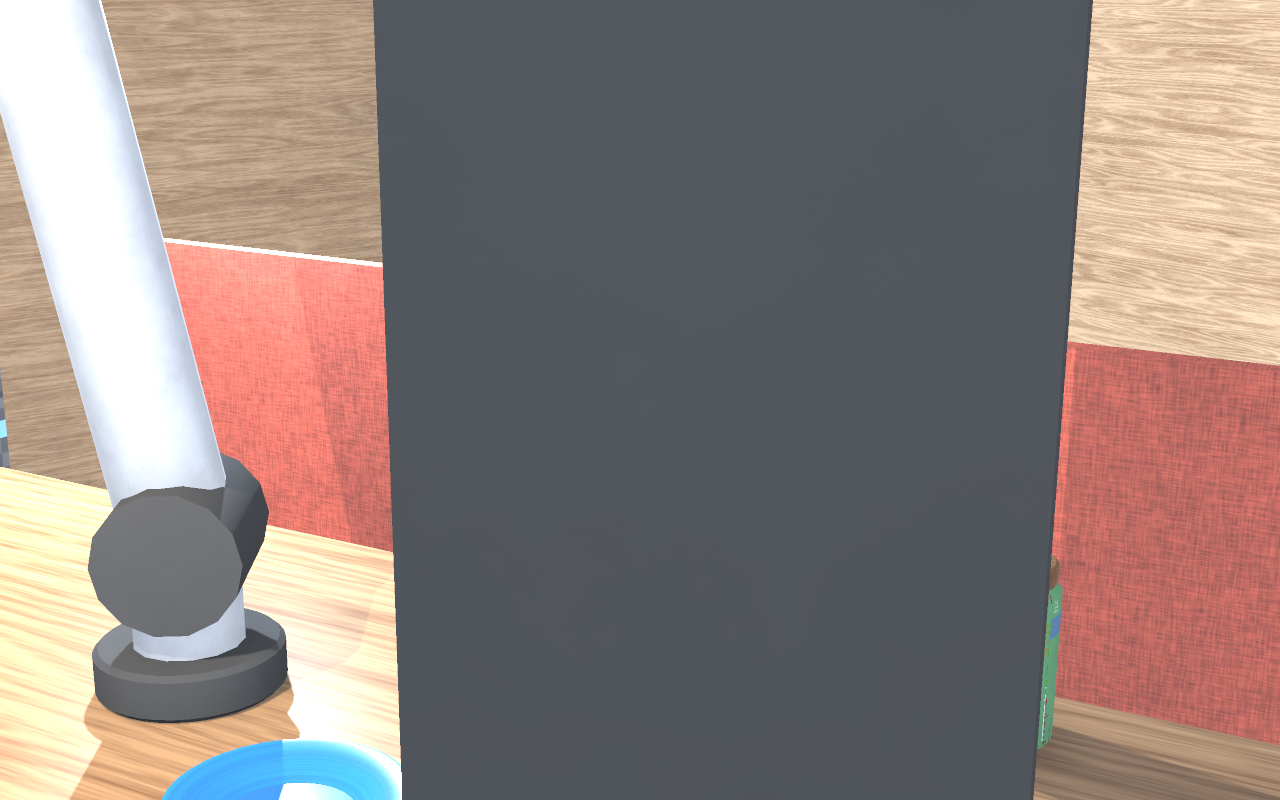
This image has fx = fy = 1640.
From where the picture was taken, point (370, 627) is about fifty-one inches away.
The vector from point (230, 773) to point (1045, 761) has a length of twenty-one inches.
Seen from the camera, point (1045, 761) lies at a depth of forty-two inches.
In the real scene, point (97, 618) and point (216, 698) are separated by nine inches, point to point.
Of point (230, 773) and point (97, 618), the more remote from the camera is point (97, 618).
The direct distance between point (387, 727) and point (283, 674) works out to four inches.
